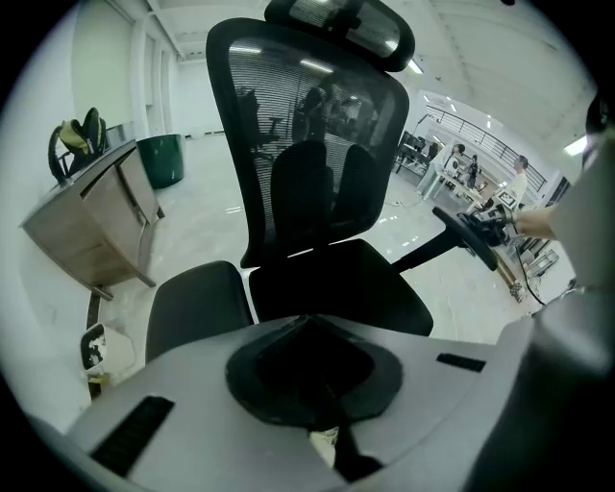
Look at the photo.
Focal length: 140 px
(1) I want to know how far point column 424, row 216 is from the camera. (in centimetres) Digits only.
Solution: 210.4
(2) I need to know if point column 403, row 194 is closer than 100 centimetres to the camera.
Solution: No
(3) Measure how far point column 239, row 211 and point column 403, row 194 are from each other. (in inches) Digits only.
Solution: 117.7
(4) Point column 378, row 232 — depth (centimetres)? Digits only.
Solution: 149.6
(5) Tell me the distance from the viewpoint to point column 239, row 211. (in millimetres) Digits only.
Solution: 1295
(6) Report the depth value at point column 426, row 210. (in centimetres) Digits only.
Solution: 231.8
